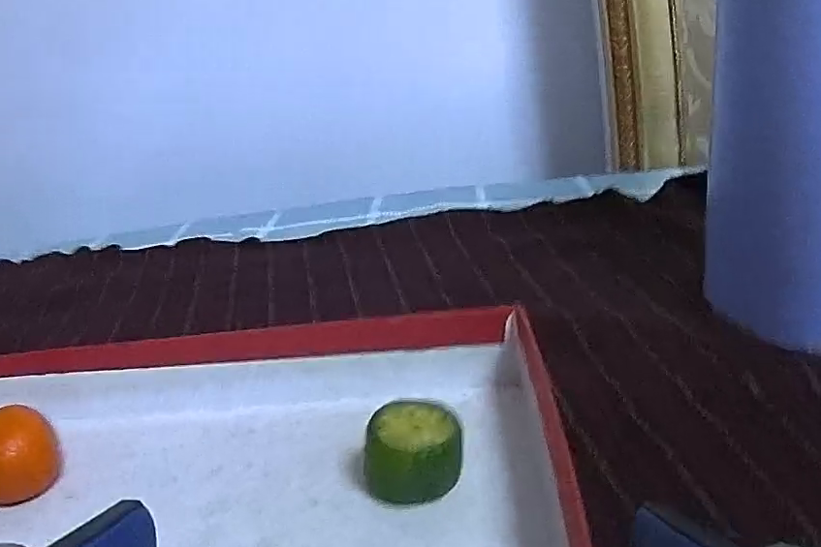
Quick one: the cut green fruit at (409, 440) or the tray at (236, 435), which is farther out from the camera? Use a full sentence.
Between the cut green fruit at (409, 440) and the tray at (236, 435), the one that lies farther from the camera is the tray.

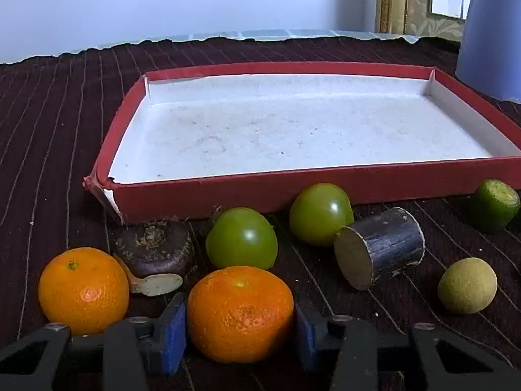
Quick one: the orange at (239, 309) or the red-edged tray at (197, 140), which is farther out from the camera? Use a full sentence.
Between the orange at (239, 309) and the red-edged tray at (197, 140), the one that lies farther from the camera is the red-edged tray.

